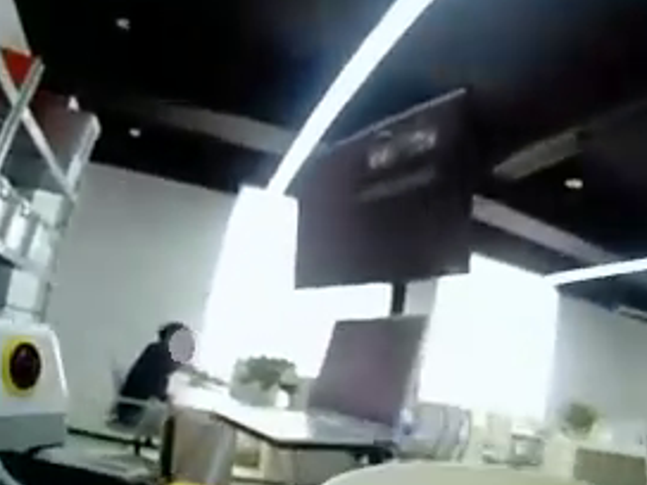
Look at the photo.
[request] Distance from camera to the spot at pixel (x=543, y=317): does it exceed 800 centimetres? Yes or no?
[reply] no
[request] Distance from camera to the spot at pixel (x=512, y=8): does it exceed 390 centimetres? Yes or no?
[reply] no
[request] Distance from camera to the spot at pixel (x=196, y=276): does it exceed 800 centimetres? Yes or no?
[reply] no
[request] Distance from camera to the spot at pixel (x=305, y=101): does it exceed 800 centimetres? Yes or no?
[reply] no
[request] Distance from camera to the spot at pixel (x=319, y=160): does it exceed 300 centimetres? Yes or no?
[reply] no
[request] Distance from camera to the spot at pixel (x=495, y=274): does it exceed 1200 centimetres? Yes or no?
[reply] no
